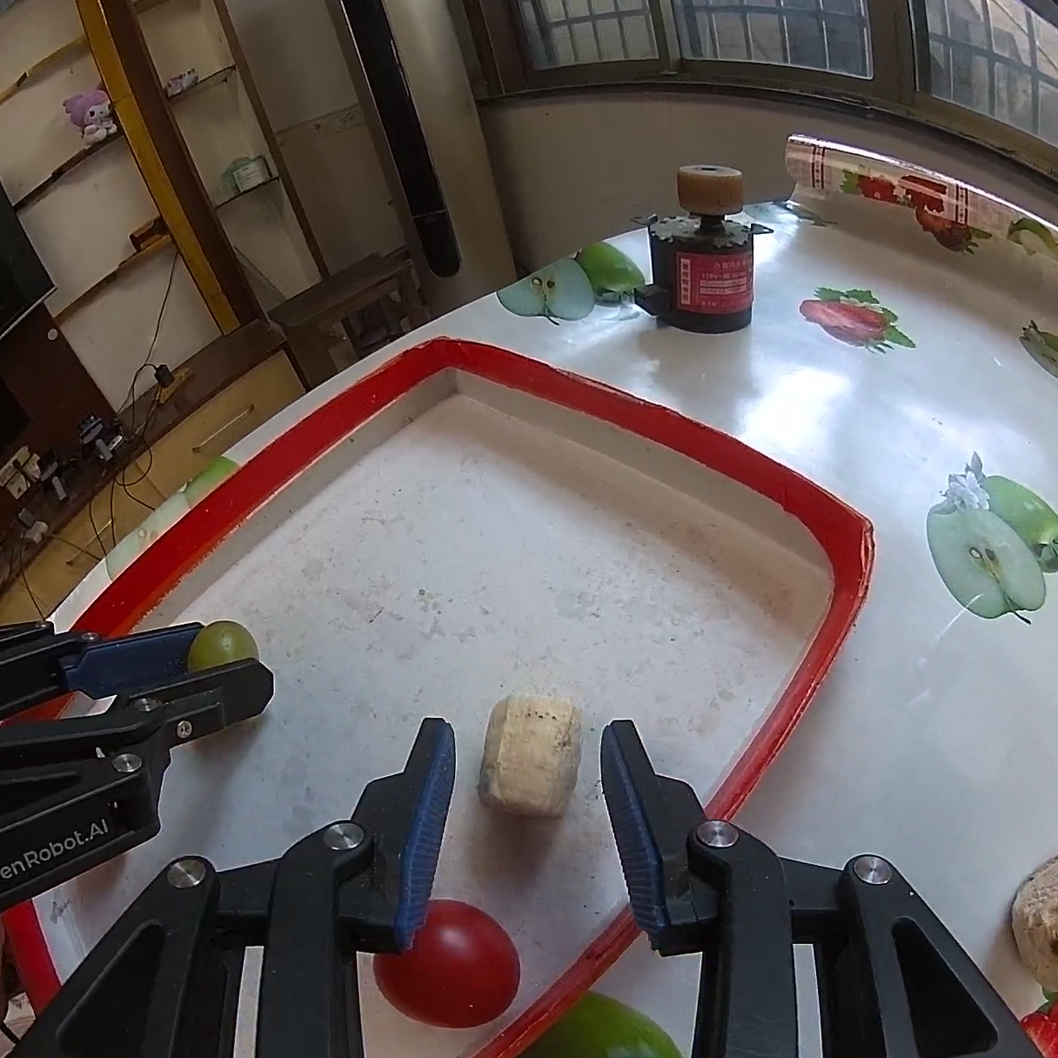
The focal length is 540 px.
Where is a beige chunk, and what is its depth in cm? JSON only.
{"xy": [529, 768], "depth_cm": 11.9}
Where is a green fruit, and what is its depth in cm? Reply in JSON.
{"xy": [224, 643], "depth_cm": 15.4}
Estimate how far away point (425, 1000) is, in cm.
8.9
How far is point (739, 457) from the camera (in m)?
0.160
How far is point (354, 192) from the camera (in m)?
1.474
